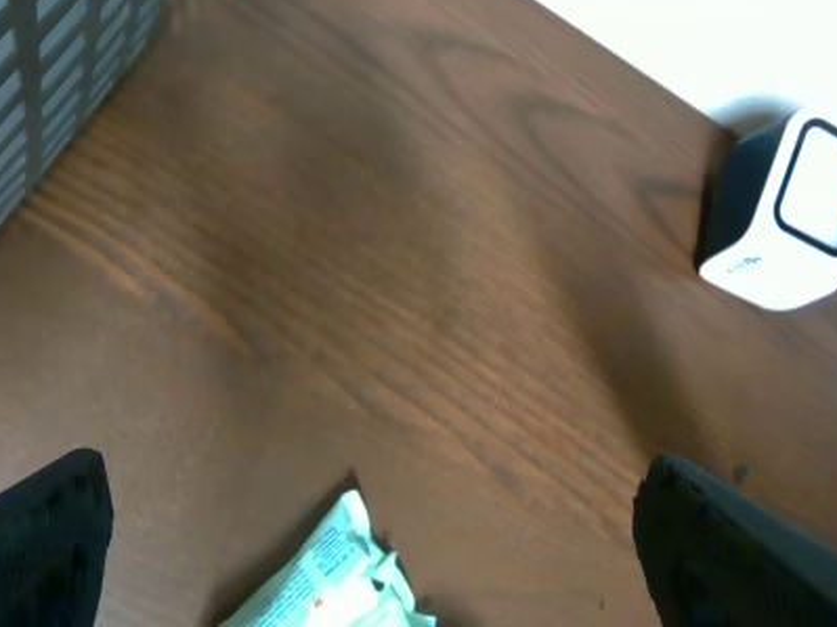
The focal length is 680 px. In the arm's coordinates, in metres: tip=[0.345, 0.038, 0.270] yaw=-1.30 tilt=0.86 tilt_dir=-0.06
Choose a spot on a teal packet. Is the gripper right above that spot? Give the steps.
Teal packet: at (340, 586)
Where the gripper would land: (163, 492)
Offset right in the image ≈ 0.086 m
Offset up in the image ≈ -0.042 m
Image right, in the arm's axes = (cos(yaw), sin(yaw)) = (cos(-1.30), sin(-1.30)) = (0.267, -0.964)
Image up, in the arm's axes = (-sin(yaw), cos(yaw)) = (0.964, 0.267)
Move = offset right * image right + offset up * image up = 0.086 * (0.267, -0.964) + (-0.042) * (0.964, 0.267) = (-0.018, -0.094) m
New position = tip + move = (0.345, 0.038) + (-0.018, -0.094) = (0.327, -0.056) m
Length of the move = sqrt((-0.018)^2 + (-0.094)^2) = 0.096 m
Lined up (within 0.02 m)? 0.096 >= 0.02, so no
